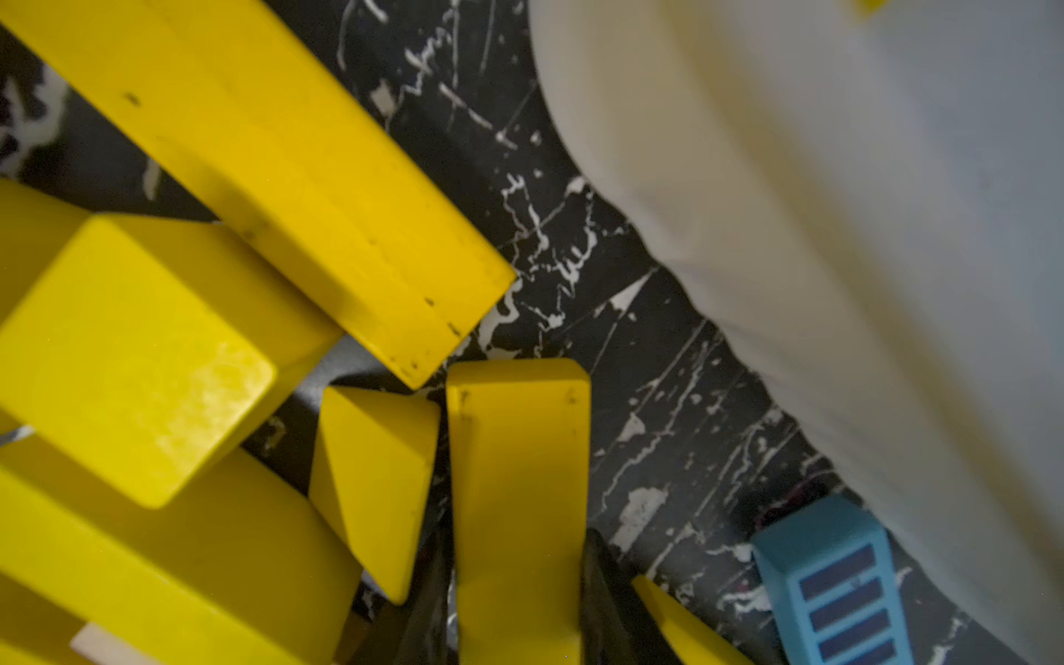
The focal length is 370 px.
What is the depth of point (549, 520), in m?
0.082
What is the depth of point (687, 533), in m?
0.105
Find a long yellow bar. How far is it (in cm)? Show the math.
Position in the image: (201, 75)
Opposite edges: (203, 201), (322, 67)
Apparent span = sqrt((322 - 203)**2 + (201 - 67)**2) = 179 px
Physical span ~ 2.8 cm
Distance from the camera = focal length * physical span / apparent span = 370 * 2.8 / 179 = 5.8 cm
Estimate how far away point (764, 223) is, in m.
0.085
